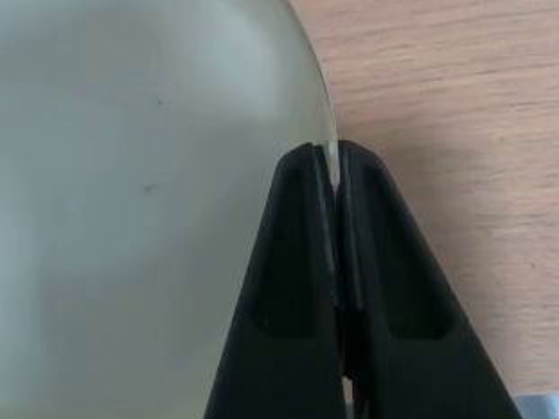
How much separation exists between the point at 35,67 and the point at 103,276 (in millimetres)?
58

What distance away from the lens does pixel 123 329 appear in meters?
0.15

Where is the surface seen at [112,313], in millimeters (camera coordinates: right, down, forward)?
(-43, 27, 155)

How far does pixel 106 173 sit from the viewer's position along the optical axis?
0.15m

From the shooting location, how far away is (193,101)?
0.482 ft

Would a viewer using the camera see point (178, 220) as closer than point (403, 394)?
No

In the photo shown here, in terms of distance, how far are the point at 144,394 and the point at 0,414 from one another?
0.04 meters

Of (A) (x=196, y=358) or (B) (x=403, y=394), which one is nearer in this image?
(B) (x=403, y=394)

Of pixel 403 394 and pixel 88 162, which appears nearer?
pixel 403 394

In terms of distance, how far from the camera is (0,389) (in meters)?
0.16

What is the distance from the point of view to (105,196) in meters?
0.15

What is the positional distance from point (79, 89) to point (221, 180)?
45 mm

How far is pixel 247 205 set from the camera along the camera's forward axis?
14.6 centimetres

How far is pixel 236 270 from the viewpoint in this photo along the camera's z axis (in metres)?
0.15

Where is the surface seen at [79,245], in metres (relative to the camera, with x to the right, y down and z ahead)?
(-0.052, 0.009, 0.156)

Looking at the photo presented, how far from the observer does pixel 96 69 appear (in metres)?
0.15

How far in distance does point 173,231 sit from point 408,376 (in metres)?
0.09
